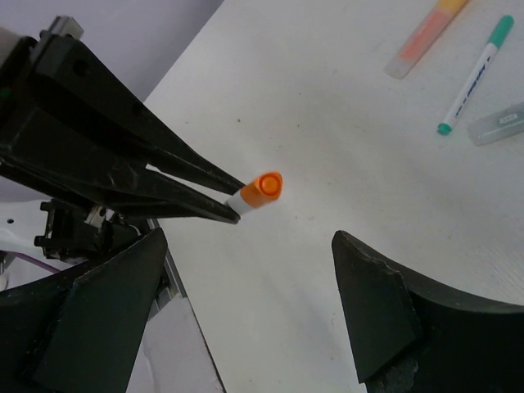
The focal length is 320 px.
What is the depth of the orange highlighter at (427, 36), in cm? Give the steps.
Real size ≈ 2.5 cm
Opposite edges: (416, 27), (434, 42)
Size in pixels = √((434 − 416)² + (42 − 27)²) = 23 px
Distance = focal length × real size / size in pixels = 320 × 2.5 / 23 = 34.8 cm
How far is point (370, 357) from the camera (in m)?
0.099
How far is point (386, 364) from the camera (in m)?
0.087
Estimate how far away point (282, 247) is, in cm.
37.8
